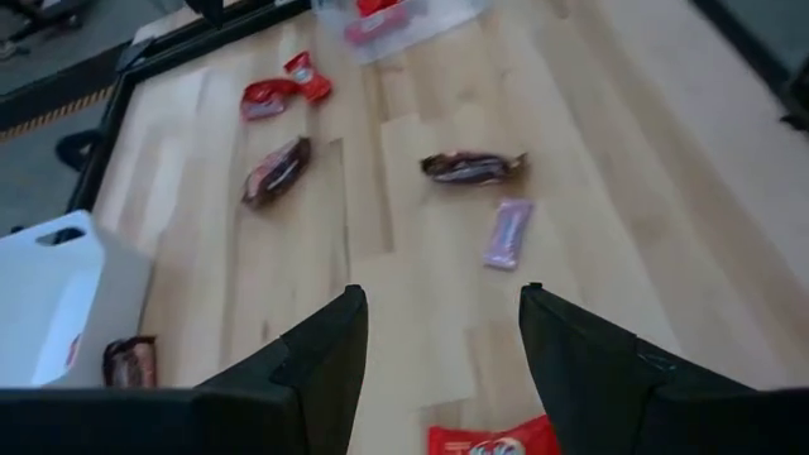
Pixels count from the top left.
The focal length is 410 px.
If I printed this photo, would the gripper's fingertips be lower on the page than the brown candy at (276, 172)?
Yes
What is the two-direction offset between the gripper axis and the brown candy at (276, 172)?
14.5 cm to the left / 3.0 cm down
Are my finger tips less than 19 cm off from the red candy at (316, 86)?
No
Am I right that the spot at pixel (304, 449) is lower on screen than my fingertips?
Yes
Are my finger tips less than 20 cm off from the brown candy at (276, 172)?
No
